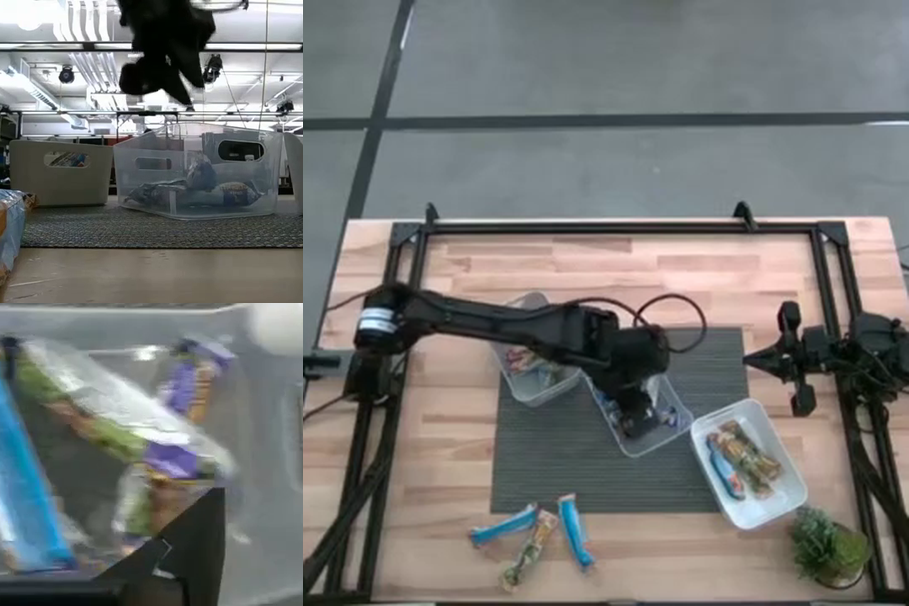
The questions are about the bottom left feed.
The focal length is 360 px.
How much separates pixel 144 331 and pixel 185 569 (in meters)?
0.179

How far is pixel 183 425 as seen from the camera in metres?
0.192

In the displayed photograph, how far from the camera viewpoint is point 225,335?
22.2 centimetres

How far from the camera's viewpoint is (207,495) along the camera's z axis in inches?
3.90

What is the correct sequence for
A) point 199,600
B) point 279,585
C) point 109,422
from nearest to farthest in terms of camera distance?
1. point 199,600
2. point 109,422
3. point 279,585

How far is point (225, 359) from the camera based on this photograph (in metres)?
0.210

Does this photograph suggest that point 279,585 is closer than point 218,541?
No

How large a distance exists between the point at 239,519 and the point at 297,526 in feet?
0.147

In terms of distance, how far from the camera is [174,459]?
0.190 metres

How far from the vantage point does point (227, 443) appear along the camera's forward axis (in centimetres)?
22.6

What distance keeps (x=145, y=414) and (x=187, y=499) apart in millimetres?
53

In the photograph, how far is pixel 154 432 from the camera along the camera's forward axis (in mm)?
187

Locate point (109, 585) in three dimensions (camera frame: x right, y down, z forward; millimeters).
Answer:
(-4, 13, 37)

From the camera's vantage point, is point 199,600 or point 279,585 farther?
point 279,585

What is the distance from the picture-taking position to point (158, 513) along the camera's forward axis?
20.2cm

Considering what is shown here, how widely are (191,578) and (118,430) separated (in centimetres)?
13.1

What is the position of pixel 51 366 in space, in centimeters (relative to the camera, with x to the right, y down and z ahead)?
(-4.7, -4.3, 18.9)

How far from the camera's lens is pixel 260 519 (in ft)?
0.771

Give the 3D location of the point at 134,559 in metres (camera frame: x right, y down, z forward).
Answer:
(-0.003, 0.019, 0.068)

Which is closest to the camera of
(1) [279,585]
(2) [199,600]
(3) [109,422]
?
(2) [199,600]

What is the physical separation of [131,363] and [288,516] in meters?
0.144

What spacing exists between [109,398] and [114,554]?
92 millimetres
